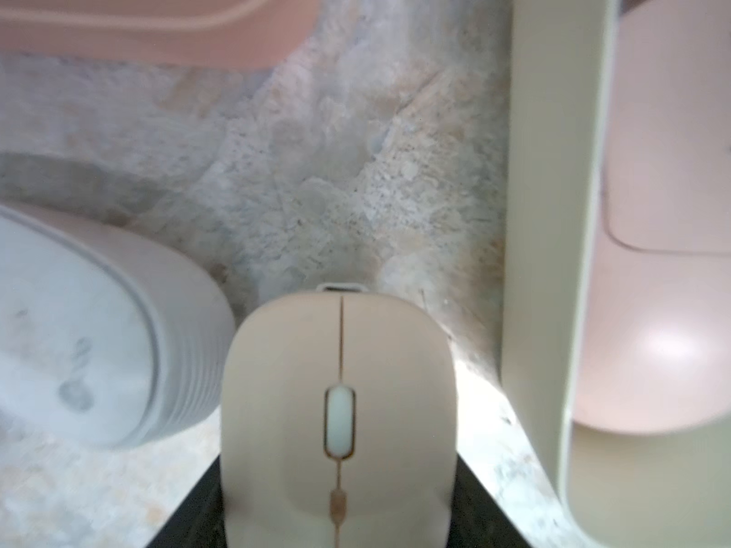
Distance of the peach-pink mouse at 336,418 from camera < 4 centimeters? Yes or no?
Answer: no
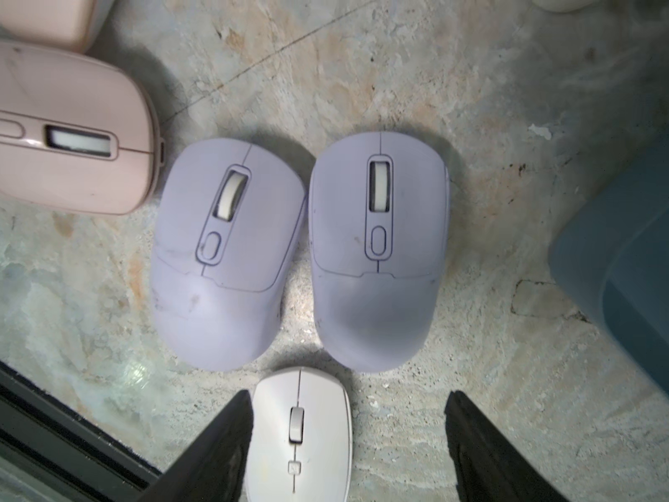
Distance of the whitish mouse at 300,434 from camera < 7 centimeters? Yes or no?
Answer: no
